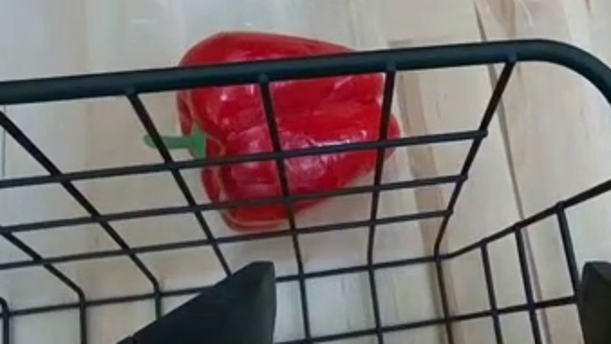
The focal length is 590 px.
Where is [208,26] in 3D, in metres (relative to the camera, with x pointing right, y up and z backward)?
(-0.042, 0.064, -0.270)

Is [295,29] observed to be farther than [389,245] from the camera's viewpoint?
Yes

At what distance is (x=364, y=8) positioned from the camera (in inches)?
10.62

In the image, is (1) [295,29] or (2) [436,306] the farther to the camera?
(1) [295,29]

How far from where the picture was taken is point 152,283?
23.3 centimetres

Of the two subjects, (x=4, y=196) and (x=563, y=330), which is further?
(x=4, y=196)

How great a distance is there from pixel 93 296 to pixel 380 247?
0.375ft

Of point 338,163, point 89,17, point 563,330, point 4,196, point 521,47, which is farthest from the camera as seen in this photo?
point 89,17

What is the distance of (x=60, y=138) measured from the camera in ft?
0.849

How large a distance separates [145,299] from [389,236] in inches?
3.91

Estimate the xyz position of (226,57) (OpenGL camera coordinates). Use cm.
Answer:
(-2.5, 3.8, -20.0)

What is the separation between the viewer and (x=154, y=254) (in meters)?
0.243

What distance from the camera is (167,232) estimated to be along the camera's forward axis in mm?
246

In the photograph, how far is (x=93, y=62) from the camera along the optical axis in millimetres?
267

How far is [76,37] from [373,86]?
0.450 feet

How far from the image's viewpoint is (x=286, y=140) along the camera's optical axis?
0.634 ft

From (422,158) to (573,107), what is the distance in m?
0.075

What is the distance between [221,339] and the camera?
7.9 cm

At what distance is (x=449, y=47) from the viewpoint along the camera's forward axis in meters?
0.129

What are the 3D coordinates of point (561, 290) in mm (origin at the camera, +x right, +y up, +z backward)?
(106, -49, -231)

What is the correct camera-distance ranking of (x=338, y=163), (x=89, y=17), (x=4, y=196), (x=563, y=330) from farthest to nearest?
1. (x=89, y=17)
2. (x=4, y=196)
3. (x=563, y=330)
4. (x=338, y=163)

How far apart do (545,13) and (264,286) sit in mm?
227

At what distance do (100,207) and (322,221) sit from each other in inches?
3.55
